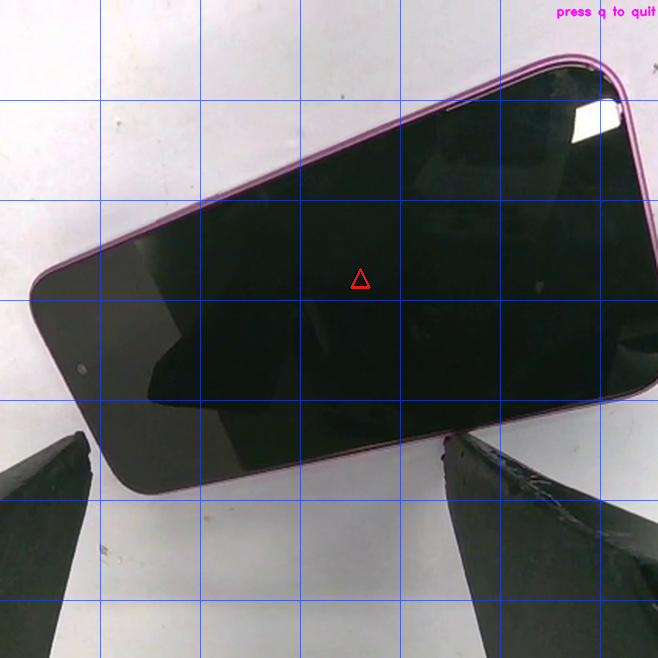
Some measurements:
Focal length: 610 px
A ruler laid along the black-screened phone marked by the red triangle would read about 15.5cm.
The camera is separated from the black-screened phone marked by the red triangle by 14.3cm.
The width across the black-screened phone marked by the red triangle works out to 7.2cm.
